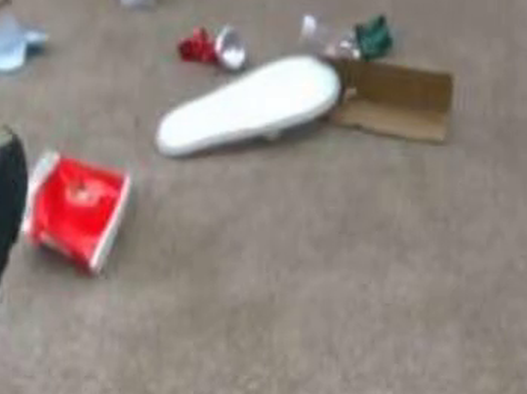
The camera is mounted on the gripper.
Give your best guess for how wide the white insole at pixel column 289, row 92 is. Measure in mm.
80 mm

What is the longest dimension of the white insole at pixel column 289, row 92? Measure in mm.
255 mm

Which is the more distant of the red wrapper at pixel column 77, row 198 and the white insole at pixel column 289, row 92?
The white insole

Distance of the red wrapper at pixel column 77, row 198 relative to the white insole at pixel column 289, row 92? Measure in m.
0.307 m

